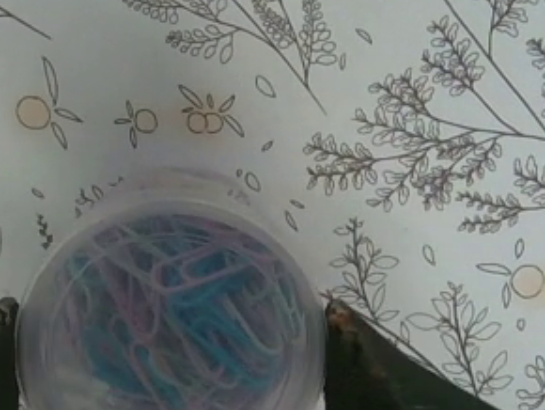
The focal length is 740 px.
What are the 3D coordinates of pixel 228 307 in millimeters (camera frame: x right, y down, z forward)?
(-8, 19, 138)

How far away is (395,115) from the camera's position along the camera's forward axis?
190 mm

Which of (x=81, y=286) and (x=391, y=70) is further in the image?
(x=391, y=70)

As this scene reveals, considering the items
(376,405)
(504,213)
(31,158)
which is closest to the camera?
(376,405)

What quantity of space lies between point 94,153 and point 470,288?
0.340 ft

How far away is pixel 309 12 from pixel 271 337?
0.085 m

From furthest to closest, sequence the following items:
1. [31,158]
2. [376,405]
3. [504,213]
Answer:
[504,213] > [31,158] > [376,405]

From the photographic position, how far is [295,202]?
0.190 meters

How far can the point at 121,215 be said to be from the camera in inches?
5.42

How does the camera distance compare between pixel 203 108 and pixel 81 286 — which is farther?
pixel 203 108

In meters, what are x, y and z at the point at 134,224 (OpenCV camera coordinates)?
(-0.026, 0.004, 0.138)

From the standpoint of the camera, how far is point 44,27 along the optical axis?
0.570 feet

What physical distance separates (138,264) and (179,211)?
13mm

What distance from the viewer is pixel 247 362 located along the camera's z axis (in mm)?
139

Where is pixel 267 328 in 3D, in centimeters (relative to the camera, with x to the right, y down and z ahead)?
(-0.1, 2.3, 13.8)

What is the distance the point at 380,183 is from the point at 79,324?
8.9cm

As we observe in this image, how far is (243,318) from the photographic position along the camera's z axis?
5.44 inches

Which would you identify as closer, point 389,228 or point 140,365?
point 140,365

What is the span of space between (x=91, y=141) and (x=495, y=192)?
10.4cm

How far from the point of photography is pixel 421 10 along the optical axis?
0.187 m

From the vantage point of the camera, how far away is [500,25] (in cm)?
19.0

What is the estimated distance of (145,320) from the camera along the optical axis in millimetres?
138

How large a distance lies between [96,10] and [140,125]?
0.029 metres
